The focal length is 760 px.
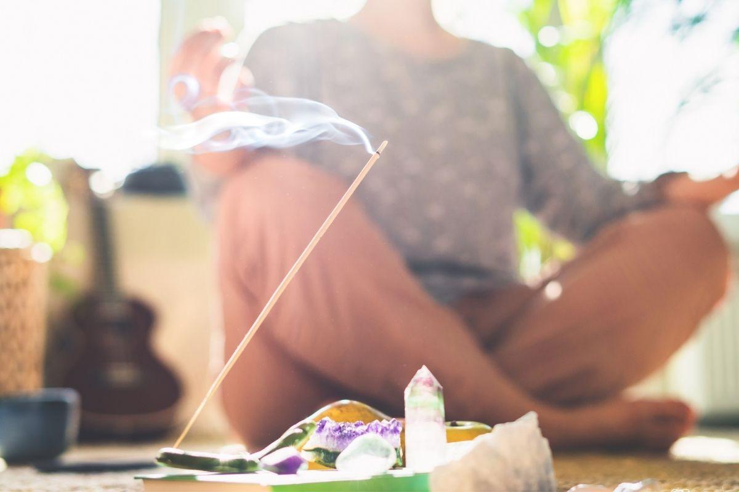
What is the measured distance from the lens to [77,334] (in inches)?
78.8

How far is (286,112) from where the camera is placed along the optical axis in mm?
709

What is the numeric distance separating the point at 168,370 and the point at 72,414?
74cm

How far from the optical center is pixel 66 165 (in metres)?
2.15

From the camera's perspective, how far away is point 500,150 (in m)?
1.23

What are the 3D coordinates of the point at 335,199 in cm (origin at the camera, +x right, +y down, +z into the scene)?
(-3, -4, 71)

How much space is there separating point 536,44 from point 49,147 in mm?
1438

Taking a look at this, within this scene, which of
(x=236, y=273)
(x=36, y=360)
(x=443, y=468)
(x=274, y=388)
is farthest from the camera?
(x=36, y=360)

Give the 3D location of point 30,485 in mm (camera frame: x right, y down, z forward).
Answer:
(-377, 266, 842)

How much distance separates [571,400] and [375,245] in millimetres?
491

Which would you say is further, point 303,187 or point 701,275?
point 701,275

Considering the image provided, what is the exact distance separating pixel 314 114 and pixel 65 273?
1.60 metres

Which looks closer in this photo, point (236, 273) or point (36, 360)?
point (236, 273)

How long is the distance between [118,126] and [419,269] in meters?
1.02

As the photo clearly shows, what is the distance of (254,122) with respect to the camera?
0.70 m

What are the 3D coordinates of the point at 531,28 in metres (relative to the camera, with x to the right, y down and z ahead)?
(0.48, -0.65, 2.25)

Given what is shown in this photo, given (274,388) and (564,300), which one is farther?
(564,300)

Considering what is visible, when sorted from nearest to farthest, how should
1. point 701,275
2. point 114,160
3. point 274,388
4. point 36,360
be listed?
point 274,388
point 701,275
point 36,360
point 114,160

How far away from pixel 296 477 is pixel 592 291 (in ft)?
2.46

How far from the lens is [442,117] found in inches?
45.7

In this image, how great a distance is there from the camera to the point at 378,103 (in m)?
1.11

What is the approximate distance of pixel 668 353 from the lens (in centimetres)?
118

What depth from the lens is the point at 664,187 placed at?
1.20 m
